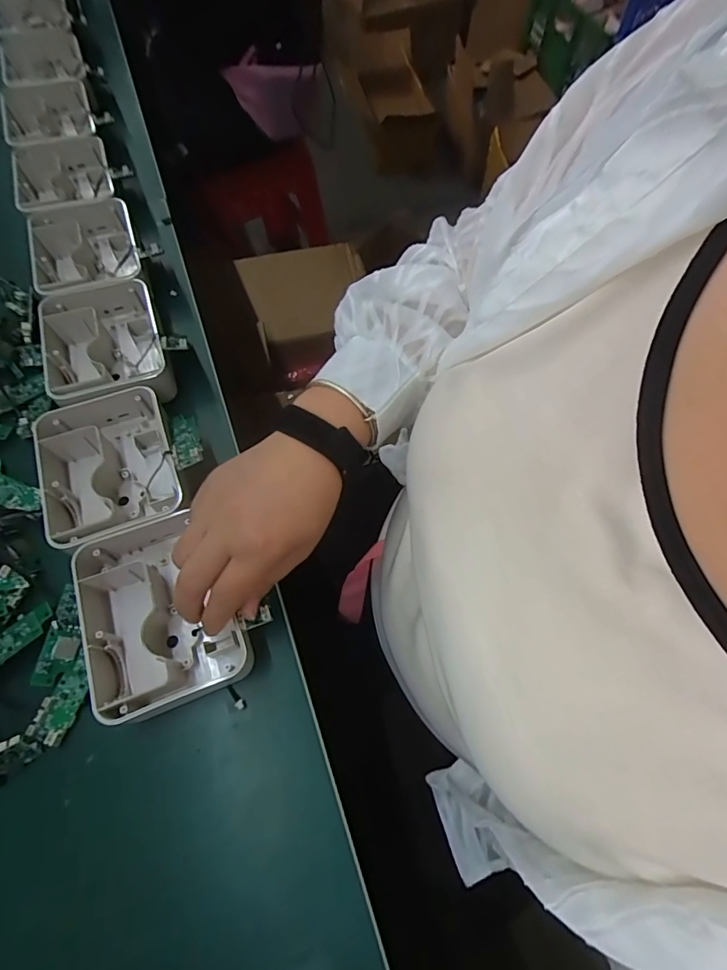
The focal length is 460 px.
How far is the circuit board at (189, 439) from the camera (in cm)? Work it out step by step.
Edges: (178, 414), (192, 466)
Actual span ≈ 4.5 cm
Apparent span = sqrt((192 - 178)^2 + (466 - 414)^2) = 54 px
Distance from the camera = focal length * actual span / apparent span = 460 * 4.5 / 54 = 38.3 cm
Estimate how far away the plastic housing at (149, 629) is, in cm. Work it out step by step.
Edges: (118, 532), (184, 704)
Actual span ≈ 13.4 cm
Apparent span = sqrt((184 - 118)^2 + (704 - 532)^2) = 184 px
Distance from the camera = focal length * actual span / apparent span = 460 * 13.4 / 184 = 33.5 cm
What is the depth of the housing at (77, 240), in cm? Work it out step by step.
Edges: (30, 256), (134, 236)
Actual span ≈ 11.0 cm
Apparent span = sqrt((134 - 30)^2 + (256 - 236)^2) = 106 px
Distance from the camera = focal length * actual span / apparent span = 460 * 11.0 / 106 = 47.7 cm
